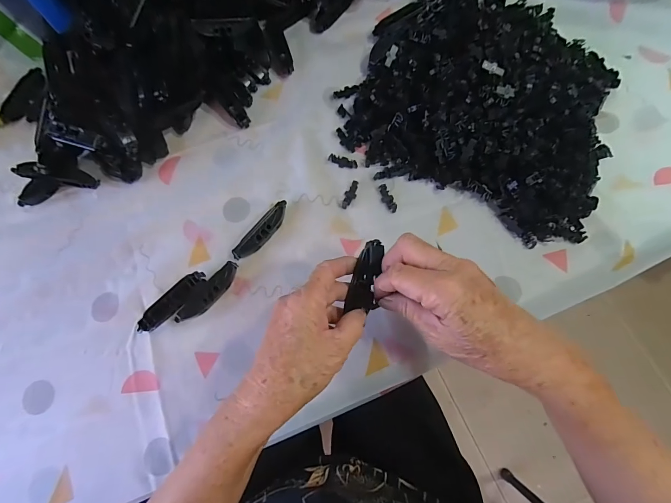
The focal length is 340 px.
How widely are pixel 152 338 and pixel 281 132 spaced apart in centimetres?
27.6

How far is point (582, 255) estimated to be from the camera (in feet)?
1.197

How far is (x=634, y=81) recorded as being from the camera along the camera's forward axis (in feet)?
1.370

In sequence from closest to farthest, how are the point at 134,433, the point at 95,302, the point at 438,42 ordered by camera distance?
1. the point at 134,433
2. the point at 95,302
3. the point at 438,42

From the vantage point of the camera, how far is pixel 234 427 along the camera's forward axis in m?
0.224

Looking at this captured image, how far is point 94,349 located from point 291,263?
220 mm

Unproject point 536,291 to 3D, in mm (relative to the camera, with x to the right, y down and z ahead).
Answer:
(210, 42, 355)

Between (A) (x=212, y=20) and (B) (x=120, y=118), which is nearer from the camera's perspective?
(B) (x=120, y=118)

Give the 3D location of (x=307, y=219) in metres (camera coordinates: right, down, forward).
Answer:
(-0.033, -0.037, 0.390)

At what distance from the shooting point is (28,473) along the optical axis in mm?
316

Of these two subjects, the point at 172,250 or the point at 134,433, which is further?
the point at 172,250

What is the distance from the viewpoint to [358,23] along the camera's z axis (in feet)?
1.525

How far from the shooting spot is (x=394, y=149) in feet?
1.316

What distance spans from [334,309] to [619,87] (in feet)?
1.463

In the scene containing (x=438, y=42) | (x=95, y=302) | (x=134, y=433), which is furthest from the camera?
(x=438, y=42)

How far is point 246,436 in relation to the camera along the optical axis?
22.2 centimetres

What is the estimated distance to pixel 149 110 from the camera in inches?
15.42

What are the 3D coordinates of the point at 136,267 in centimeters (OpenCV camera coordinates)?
(-22.1, 1.8, 37.7)

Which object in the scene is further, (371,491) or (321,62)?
(321,62)

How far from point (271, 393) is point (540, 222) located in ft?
1.036

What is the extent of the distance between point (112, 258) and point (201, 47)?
0.891ft

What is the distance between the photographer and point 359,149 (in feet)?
1.347

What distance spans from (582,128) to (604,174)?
2.36 inches
